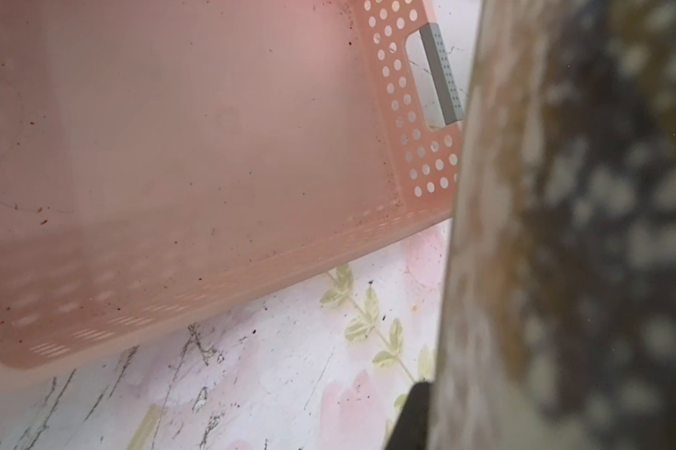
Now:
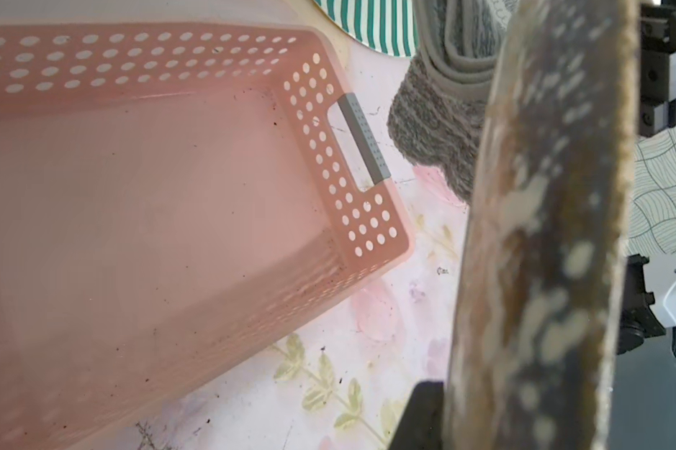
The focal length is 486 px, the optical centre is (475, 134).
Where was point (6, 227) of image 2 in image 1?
[81, 97]
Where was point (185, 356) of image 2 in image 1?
[239, 262]
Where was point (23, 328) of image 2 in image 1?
[88, 203]
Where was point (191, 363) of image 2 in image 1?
[244, 271]
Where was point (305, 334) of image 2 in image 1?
[356, 265]
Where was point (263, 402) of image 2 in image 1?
[307, 323]
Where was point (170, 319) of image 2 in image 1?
[229, 223]
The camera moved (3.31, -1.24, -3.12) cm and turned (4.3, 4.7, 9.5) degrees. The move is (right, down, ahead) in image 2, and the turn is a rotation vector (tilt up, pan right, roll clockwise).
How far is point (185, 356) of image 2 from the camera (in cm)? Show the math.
Same point in image 1: (239, 262)
Lens distortion: small, but non-square pixels can throw off triangulation
Depth: about 32.9 cm
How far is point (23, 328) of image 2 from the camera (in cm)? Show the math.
Same point in image 1: (88, 203)
Lens distortion: small, but non-square pixels can throw off triangulation
Depth: about 27.7 cm
